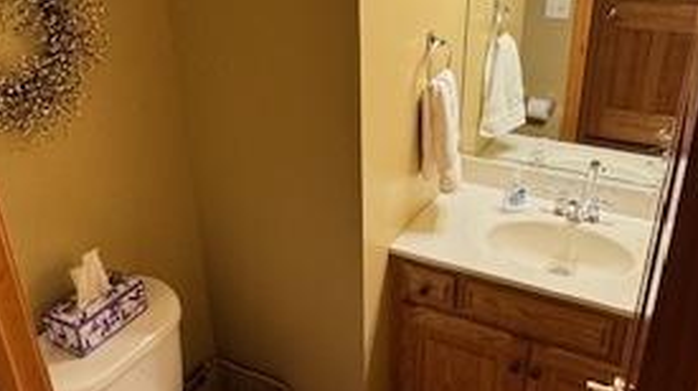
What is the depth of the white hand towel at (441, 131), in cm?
199.5
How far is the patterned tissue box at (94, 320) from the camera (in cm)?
162.0
